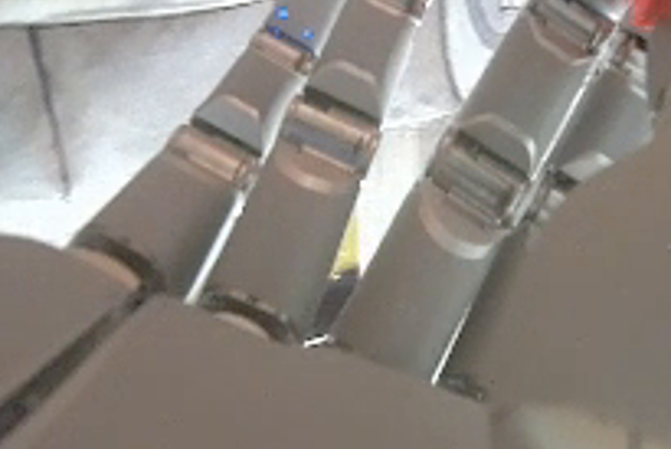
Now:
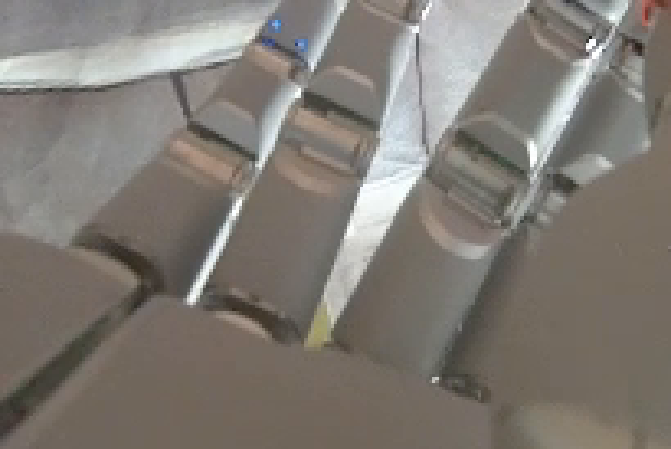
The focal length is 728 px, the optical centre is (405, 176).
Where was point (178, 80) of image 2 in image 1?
[34, 33]
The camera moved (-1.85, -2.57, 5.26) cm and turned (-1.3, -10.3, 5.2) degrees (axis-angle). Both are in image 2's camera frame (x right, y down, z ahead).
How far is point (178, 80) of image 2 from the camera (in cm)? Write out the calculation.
Same point in image 1: (34, 33)
Lens distortion: small, but non-square pixels can throw off triangulation
Depth ≈ 52.7 cm
